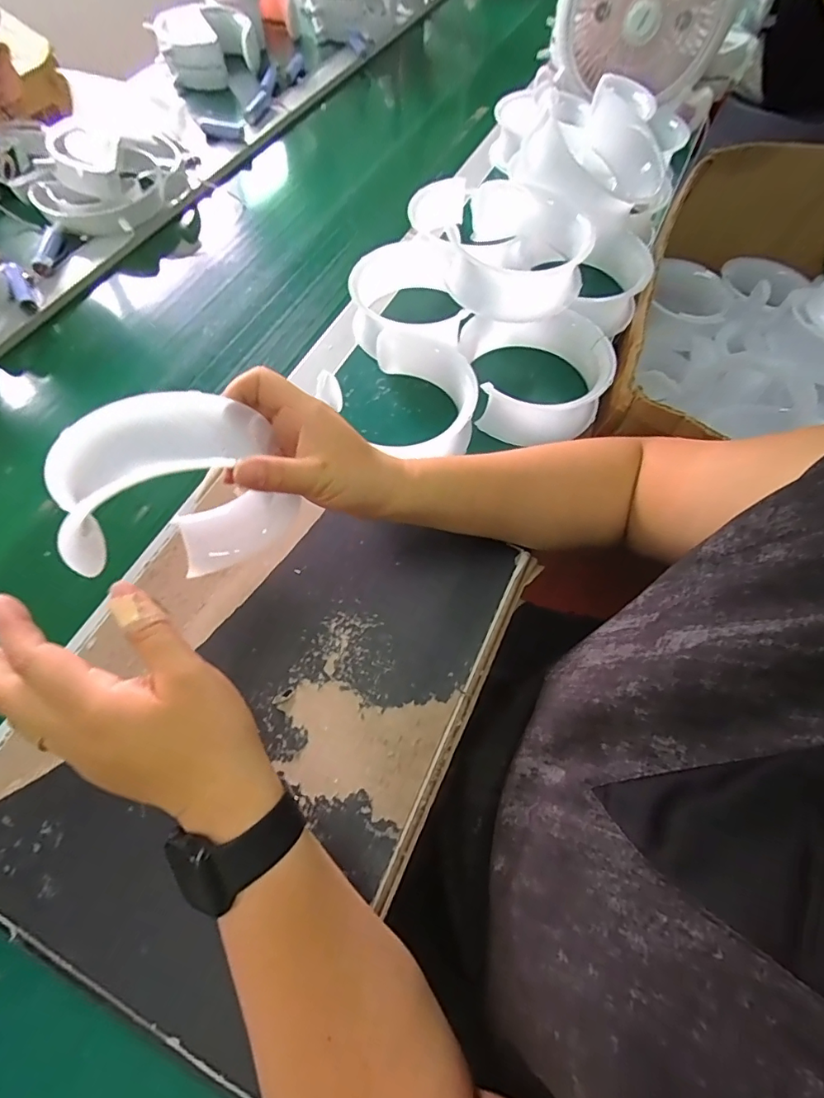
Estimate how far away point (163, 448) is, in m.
0.308
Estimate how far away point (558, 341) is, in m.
0.451
